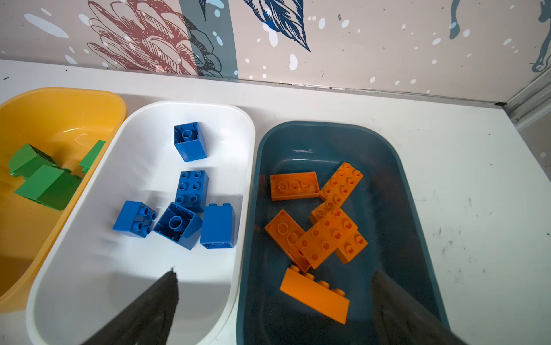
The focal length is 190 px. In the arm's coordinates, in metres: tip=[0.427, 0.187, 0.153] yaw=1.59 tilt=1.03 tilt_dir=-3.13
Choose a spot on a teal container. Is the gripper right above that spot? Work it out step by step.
Teal container: at (396, 168)
Where the gripper would land: (272, 290)
Gap right in the image ≈ 0.141 m
Gap up in the image ≈ 0.109 m
Image right, in the arm's axes = (cos(yaw), sin(yaw)) = (cos(1.59), sin(1.59)) = (-0.019, 1.000)
Image up, in the arm's axes = (-sin(yaw), cos(yaw)) = (-1.000, -0.019)
Move = gap right × image right + gap up × image up = 0.141 × (-0.019, 1.000) + 0.109 × (-1.000, -0.019) = (-0.112, 0.139) m
Target = tip + move = (0.427, 0.187) + (-0.112, 0.139) = (0.315, 0.326) m
Length of the move = √((-0.112)² + 0.139²) = 0.179 m
Lined up (within 0.02 m)? 0.179 ≥ 0.02, so no
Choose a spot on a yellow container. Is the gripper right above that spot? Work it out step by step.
Yellow container: at (59, 98)
Where the gripper would land: (272, 290)
Gap right in the image ≈ -0.296 m
Gap up in the image ≈ 0.217 m
Image right, in the arm's axes = (cos(yaw), sin(yaw)) = (cos(1.59), sin(1.59)) = (-0.019, 1.000)
Image up, in the arm's axes = (-sin(yaw), cos(yaw)) = (-1.000, -0.019)
Move = gap right × image right + gap up × image up = -0.296 × (-0.019, 1.000) + 0.217 × (-1.000, -0.019) = (-0.211, -0.300) m
Target = tip + move = (0.427, 0.187) + (-0.211, -0.300) = (0.216, -0.113) m
Length of the move = √((-0.211)² + (-0.300)²) = 0.367 m
Lined up (within 0.02 m)? 0.367 ≥ 0.02, so no
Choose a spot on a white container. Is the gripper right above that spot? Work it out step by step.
White container: at (89, 254)
Where the gripper would land: (272, 290)
Gap right in the image ≈ -0.183 m
Gap up in the image ≈ 0.031 m
Image right, in the arm's axes = (cos(yaw), sin(yaw)) = (cos(1.59), sin(1.59)) = (-0.019, 1.000)
Image up, in the arm's axes = (-sin(yaw), cos(yaw)) = (-1.000, -0.019)
Move = gap right × image right + gap up × image up = -0.183 × (-0.019, 1.000) + 0.031 × (-1.000, -0.019) = (-0.028, -0.184) m
Target = tip + move = (0.427, 0.187) + (-0.028, -0.184) = (0.399, 0.003) m
Length of the move = √((-0.028)² + (-0.184)²) = 0.186 m
Lined up (within 0.02 m)? 0.186 ≥ 0.02, so no
